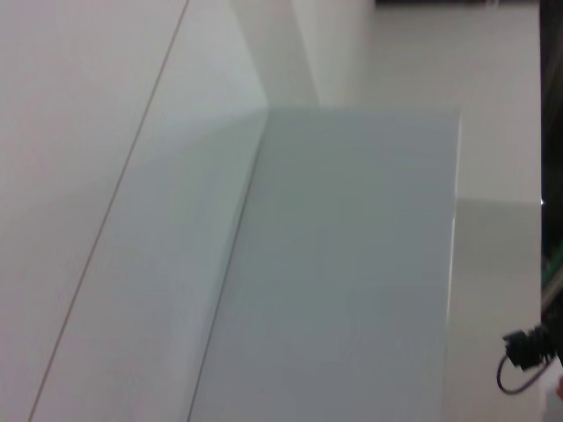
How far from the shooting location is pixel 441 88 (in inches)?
86.50

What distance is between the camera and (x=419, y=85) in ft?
7.286

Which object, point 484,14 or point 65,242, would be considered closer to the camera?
point 65,242

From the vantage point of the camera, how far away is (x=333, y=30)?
1601 millimetres

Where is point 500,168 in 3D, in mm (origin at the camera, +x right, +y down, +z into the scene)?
(818, -165, 1971)

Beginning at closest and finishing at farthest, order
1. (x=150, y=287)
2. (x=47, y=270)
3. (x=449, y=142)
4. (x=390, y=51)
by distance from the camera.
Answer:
(x=47, y=270)
(x=150, y=287)
(x=449, y=142)
(x=390, y=51)

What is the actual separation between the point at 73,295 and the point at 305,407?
0.404m

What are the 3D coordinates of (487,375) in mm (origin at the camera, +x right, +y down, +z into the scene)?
(621, 477, 1585)

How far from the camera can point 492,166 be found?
197.8 cm

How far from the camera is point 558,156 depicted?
4.165 metres

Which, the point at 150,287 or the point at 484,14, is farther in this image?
the point at 484,14

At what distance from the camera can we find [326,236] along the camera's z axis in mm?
932

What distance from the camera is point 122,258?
0.636 meters

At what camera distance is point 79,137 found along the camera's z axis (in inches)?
21.77

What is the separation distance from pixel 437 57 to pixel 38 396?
215.5cm

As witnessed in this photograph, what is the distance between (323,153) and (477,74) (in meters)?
1.465

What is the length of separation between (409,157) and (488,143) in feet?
3.922
